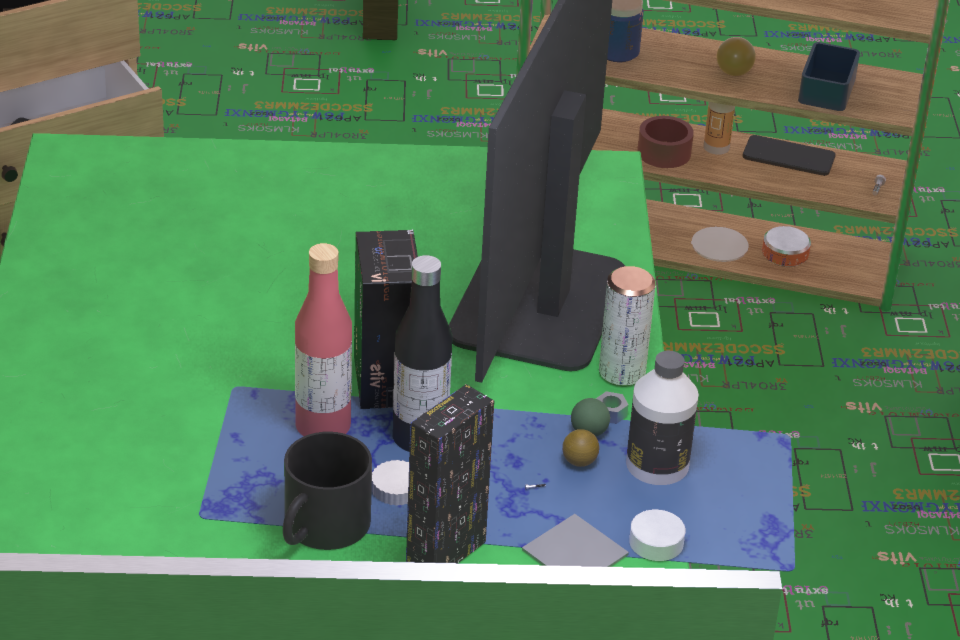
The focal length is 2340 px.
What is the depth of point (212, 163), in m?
2.934
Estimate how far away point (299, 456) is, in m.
2.407
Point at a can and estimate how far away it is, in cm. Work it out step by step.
Location: (626, 325)
Opposite edges: (603, 323), (650, 328)
Size in pixels = √((650 - 603)² + (328 - 323)²) = 47 px
Actual size ≈ 5.2 cm
Depth = focal length · actual size / size in pixels = 2340 · 5.2 / 47 = 258.9 cm
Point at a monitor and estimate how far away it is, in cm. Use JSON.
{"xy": [542, 205], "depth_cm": 260.6}
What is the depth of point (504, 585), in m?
1.880
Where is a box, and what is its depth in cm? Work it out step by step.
Location: (380, 309)
Opposite edges: (384, 407), (386, 231)
Size in pixels = √((386 - 384)² + (407 - 231)²) = 176 px
Actual size ≈ 19.5 cm
Depth = focal length · actual size / size in pixels = 2340 · 19.5 / 176 = 259.3 cm
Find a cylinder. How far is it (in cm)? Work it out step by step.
Location: (657, 535)
Opposite edges: (630, 535), (684, 535)
Size in pixels = 684 - 630 = 54 px
Actual size ≈ 5.6 cm
Depth = focal length · actual size / size in pixels = 2340 · 5.6 / 54 = 242.7 cm
